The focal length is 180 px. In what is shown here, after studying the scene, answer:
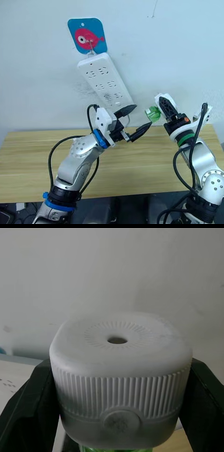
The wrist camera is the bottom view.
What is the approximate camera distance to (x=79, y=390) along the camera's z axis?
0.06m

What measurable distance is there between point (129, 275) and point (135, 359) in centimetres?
10.7

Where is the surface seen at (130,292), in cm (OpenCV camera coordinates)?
(1.6, -4.1, 15.9)

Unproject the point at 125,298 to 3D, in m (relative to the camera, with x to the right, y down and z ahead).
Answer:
(0.012, -0.036, 0.163)

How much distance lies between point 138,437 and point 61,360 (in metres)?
0.04

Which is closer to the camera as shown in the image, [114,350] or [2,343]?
[114,350]

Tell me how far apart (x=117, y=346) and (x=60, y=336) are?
2.6cm

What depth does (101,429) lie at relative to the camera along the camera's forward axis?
0.224 ft

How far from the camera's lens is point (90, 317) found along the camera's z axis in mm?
94

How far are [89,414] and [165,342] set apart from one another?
4.0 cm

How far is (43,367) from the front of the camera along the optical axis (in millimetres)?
76

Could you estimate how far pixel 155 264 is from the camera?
14.3 centimetres

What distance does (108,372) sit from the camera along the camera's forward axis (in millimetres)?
58

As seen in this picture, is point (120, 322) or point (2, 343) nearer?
point (120, 322)

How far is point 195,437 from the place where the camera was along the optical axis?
0.07 m

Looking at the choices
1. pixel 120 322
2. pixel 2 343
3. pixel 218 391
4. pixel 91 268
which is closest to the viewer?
pixel 218 391

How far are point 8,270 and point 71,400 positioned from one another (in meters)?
0.15

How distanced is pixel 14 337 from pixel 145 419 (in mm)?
201

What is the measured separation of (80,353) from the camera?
0.06 meters

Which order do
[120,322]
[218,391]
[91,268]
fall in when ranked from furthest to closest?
[91,268]
[120,322]
[218,391]

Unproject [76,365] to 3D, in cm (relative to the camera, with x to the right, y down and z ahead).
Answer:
(-1.2, 0.8, 5.9)

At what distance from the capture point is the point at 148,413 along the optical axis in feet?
0.22

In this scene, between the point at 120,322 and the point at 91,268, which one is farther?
the point at 91,268
